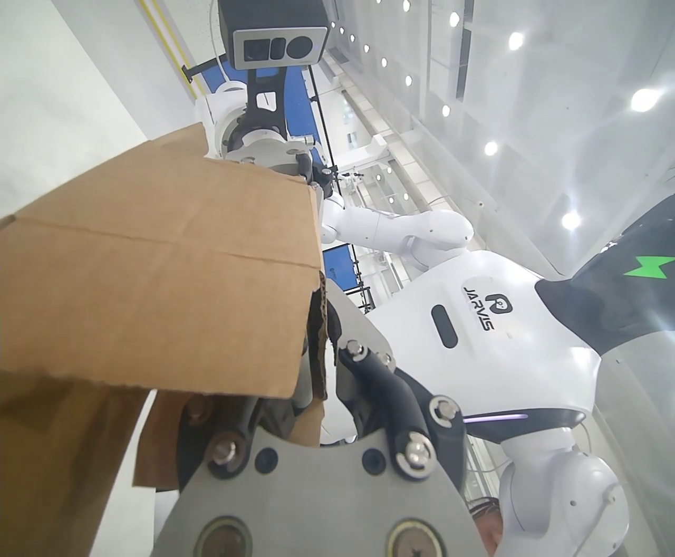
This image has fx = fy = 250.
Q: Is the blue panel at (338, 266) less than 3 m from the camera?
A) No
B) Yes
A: A
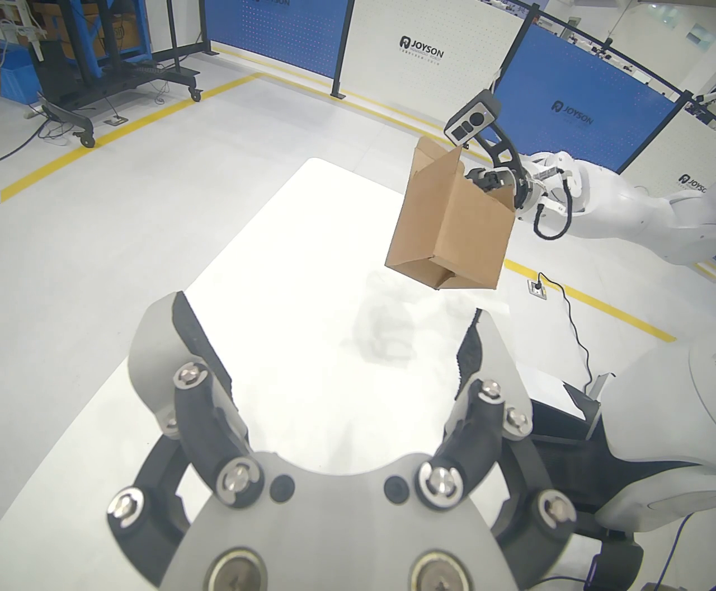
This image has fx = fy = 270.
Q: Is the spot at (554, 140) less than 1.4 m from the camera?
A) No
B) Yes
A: A
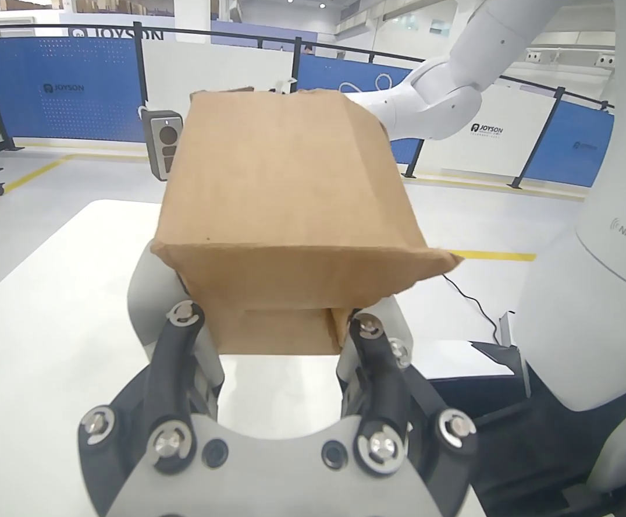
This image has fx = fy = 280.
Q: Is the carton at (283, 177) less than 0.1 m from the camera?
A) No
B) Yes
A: B
